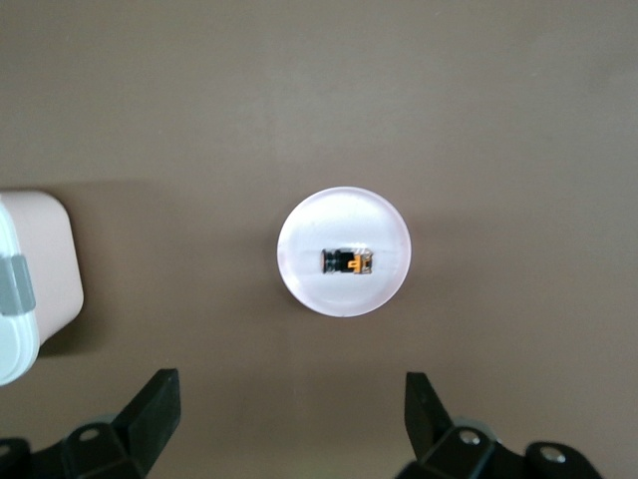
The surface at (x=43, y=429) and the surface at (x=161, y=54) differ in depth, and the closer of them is the surface at (x=161, y=54).
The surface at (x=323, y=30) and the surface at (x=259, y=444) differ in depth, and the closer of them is the surface at (x=323, y=30).
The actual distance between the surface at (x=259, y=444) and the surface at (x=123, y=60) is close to 60.3 centimeters.
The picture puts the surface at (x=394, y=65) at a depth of 50.6 centimeters.
